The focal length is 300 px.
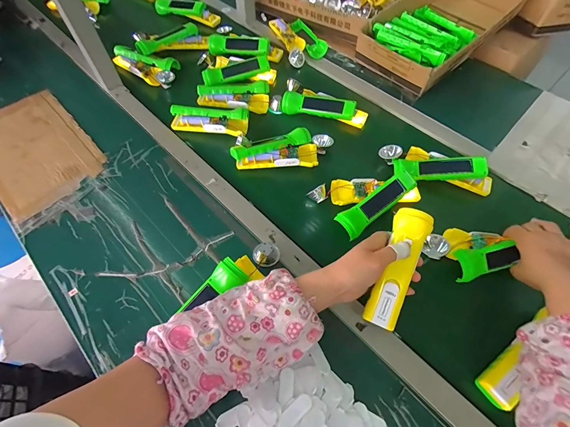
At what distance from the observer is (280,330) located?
0.350m

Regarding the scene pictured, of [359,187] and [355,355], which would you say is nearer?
[355,355]

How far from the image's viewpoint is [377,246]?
1.302ft

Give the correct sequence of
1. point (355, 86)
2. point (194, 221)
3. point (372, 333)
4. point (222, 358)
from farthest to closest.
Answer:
point (355, 86), point (194, 221), point (372, 333), point (222, 358)

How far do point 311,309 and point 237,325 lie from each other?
0.088 m

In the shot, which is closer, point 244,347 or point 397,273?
point 244,347

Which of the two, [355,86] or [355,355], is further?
[355,86]

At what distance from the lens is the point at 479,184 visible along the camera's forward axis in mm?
569

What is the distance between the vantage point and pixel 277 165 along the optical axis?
588 millimetres

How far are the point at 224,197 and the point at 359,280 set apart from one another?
30.7 centimetres

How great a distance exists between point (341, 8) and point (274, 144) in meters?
0.478

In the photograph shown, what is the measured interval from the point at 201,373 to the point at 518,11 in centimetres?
108.7

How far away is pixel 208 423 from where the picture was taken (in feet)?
1.240

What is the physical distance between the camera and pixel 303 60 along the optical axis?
0.778 metres

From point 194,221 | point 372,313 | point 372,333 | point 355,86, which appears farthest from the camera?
point 355,86

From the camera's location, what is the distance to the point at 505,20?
2.421 feet

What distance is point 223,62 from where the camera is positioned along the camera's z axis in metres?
0.769

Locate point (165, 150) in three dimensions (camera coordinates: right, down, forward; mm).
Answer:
(-245, -128, 608)

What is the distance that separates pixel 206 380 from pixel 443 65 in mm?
749

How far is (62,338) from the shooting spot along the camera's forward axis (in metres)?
0.845

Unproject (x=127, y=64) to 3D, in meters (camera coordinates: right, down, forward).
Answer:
(-0.402, -0.379, 0.757)

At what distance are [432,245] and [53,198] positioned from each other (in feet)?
2.290

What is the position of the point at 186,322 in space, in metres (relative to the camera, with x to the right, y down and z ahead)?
(-0.113, 0.124, 0.339)
